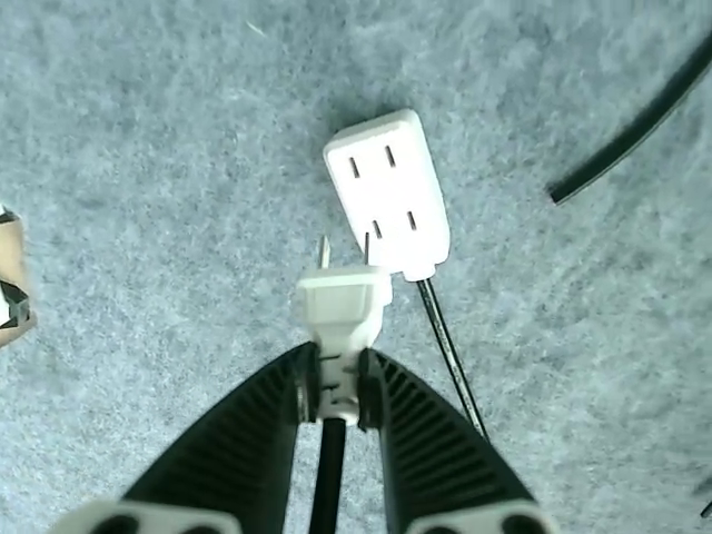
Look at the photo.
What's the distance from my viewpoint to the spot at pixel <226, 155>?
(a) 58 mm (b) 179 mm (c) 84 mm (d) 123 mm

b

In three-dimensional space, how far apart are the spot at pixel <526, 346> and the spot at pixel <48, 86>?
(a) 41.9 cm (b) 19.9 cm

b

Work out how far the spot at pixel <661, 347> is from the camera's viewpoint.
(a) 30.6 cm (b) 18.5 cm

b

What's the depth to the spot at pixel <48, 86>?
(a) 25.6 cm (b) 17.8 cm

b

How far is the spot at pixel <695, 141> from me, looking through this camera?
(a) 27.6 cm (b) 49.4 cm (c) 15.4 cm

c

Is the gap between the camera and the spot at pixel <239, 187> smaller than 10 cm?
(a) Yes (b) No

b

